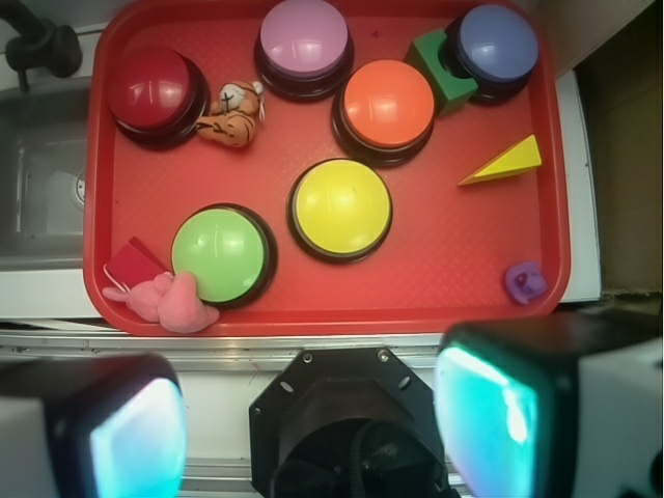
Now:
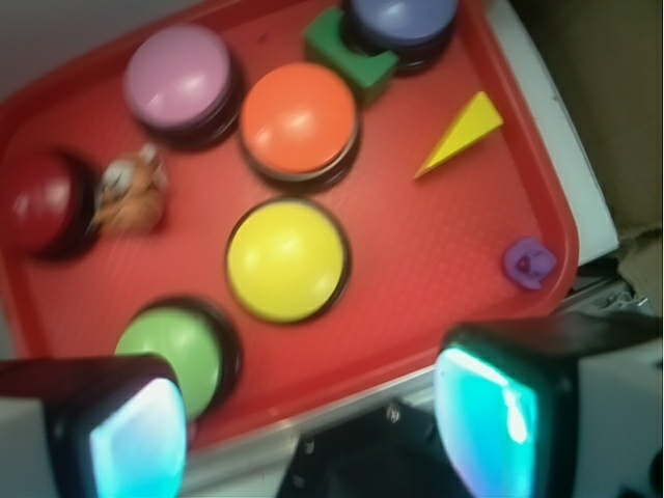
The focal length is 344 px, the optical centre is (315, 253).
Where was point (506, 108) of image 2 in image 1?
[547, 154]
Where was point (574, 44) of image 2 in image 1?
[616, 126]
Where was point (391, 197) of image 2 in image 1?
[434, 193]
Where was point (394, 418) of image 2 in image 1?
[383, 359]
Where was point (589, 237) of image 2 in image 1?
[578, 282]
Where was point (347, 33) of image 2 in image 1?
[442, 53]
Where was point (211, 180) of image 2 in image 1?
[297, 128]
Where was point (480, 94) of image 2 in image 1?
[531, 137]
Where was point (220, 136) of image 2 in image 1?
[317, 96]
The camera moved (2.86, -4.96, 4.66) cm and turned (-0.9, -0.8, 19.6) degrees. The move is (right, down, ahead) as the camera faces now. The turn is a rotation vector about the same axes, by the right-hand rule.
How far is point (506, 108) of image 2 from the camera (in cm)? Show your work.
Same point in image 1: (547, 154)
Lens distortion: too large to triangulate
Estimated depth ≈ 24.2 cm
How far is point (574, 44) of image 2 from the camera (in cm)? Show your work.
Same point in image 1: (616, 126)
Lens distortion: too large to triangulate
Estimated depth ≈ 23.7 cm
